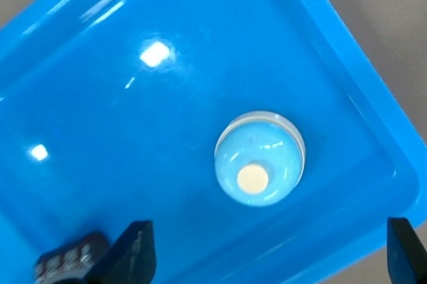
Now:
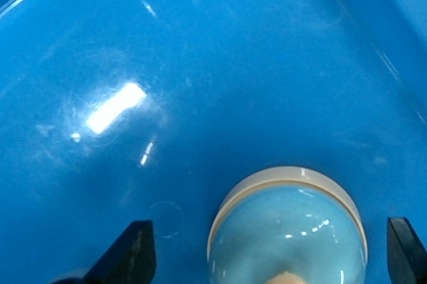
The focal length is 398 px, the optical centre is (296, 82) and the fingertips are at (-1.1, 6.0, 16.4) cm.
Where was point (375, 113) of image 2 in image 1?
[315, 83]
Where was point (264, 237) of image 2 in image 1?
[245, 146]
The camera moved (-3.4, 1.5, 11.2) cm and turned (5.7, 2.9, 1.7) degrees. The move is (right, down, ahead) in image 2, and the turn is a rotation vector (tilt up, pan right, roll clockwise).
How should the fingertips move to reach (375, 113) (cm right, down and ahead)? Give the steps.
In image 1: (315, 83)
Lens distortion: small
With the camera's turn undone = (315, 83) rotated by (-5.7, -2.9, -1.7) degrees = (295, 122)
Disparity in x = 295 - 375 = -80 px
Pixels from centre = 295 - 296 = -1 px
Depth = (focal length × move right - pixels from centre × move ahead) / disparity = (398 × (-3.4) - (-1) × 11.2) / (-80) = (-1353.2 - (-11.2)) / (-80) = -1342 / (-80) = 16.8 cm
Right of the camera = (x - centre x) × depth / focal length = (375 - 296) × 16.8 / 398 = 3.3 cm
Down from the camera = (y - centre y) × depth / focal length = (113 - 82) × 16.8 / 398 = 1.3 cm
From the fingertips = (right, down, depth) - fingertips = (3.3, 1.3, 16.8) - (-1.1, 6.0, 16.4) = (4.4, -4.7, 0.4) cm
Is that point where the fingertips would close? no
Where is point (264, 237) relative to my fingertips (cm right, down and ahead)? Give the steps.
In image 1: (245, 146)
Lens distortion: small
With the camera's turn undone = (245, 146) rotated by (-5.7, -2.9, -1.7) degrees = (226, 190)
Disparity in y = 190 - 237 = -47 px
Pixels from centre = 190 - 82 = 108 px
Depth = (focal length × move down - pixels from centre × move ahead) / disparity = (398 × 1.5 - 108 × 11.2) / (-47) = (597 - 1209.6) / (-47) = -612.6 / (-47) = 13.0 cm
Right of the camera = (x - centre x) × depth / focal length = (264 - 296) × 13.0 / 398 = -1.0 cm
Down from the camera = (y - centre y) × depth / focal length = (237 - 82) × 13.0 / 398 = 5.1 cm
From the fingertips = (right, down, depth) - fingertips = (-1.0, 5.1, 13.0) - (-1.1, 6.0, 16.4) = (0.1, -0.9, -3.4) cm
Is that point where the fingertips would close? maybe
